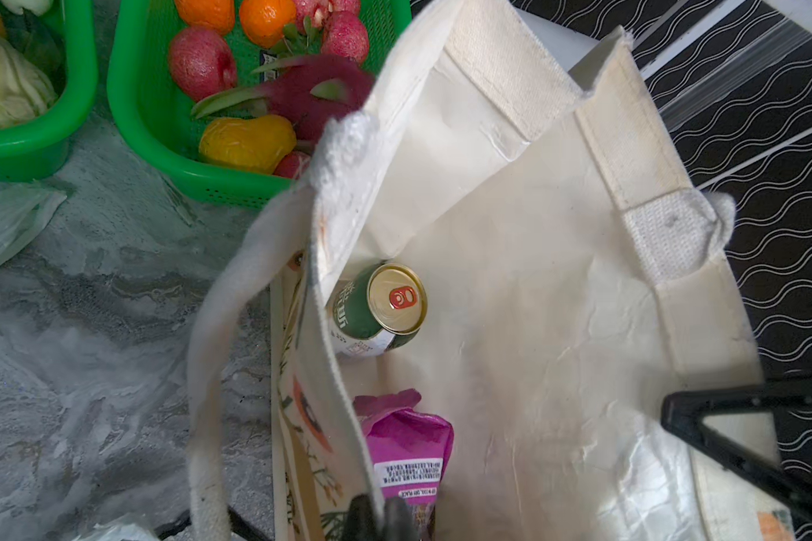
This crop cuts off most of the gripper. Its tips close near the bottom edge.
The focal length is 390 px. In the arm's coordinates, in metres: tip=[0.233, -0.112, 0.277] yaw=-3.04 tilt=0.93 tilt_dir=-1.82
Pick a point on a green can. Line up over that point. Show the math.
Green can: at (378, 309)
Going straight down, the gripper lands at: (242, 486)
Error right in the image ≈ 0.069 m
Error up in the image ≈ 0.116 m
Image right, in the arm's axes = (cos(yaw), sin(yaw)) = (cos(-3.04), sin(-3.04)) = (-0.995, -0.101)
Image up, in the arm's axes = (-sin(yaw), cos(yaw)) = (0.101, -0.995)
Move = error right * image right + error up * image up = 0.069 * (-0.995, -0.101) + 0.116 * (0.101, -0.995) = (-0.057, -0.122) m
Target = tip + move = (0.233, -0.112) + (-0.057, -0.122) = (0.176, -0.234) m
Length of the move = sqrt((-0.057)^2 + (-0.122)^2) = 0.135 m
Lined up before the move (within 0.02 m)? 0.135 >= 0.02, so no
